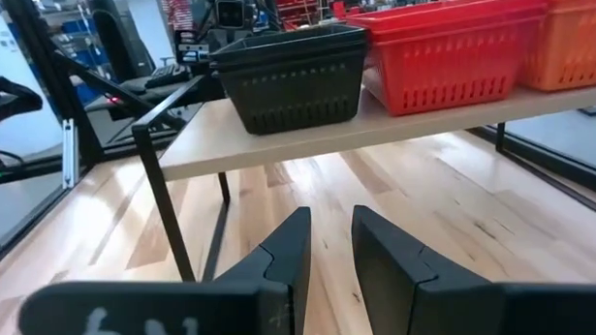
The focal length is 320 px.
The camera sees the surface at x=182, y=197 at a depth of 50 cm.
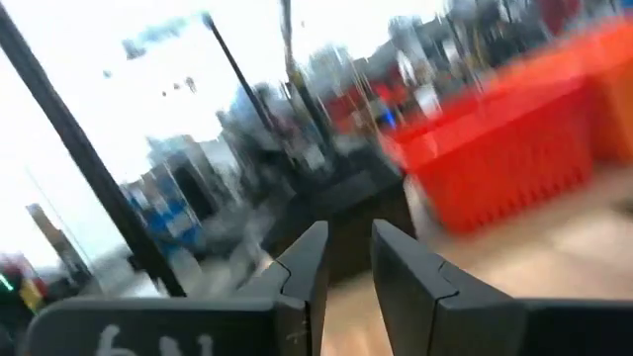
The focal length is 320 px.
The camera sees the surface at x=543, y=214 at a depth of 20 cm.
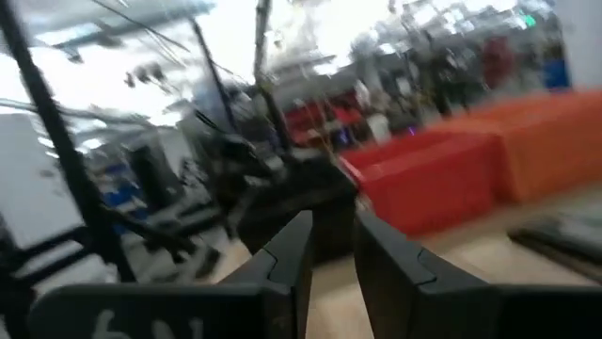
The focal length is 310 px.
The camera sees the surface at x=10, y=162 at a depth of 275 cm.
